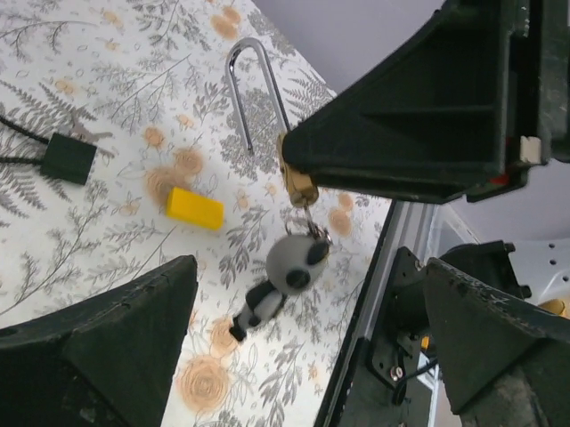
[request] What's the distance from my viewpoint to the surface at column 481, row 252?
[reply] 15in
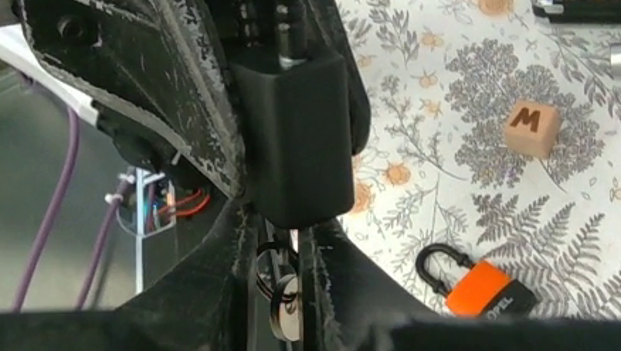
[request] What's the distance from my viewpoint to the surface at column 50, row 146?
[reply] 27in
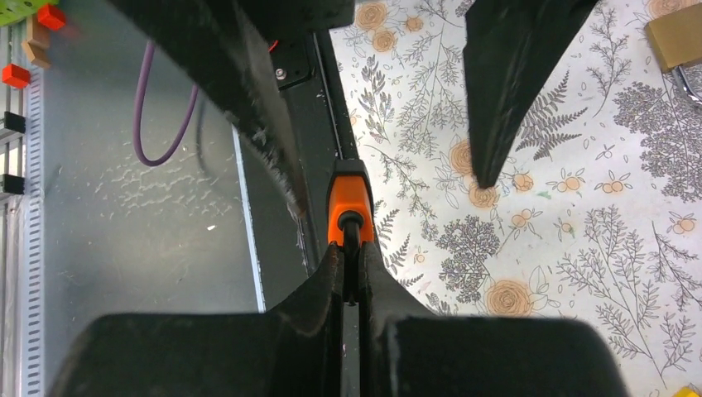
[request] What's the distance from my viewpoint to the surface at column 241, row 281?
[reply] 16in
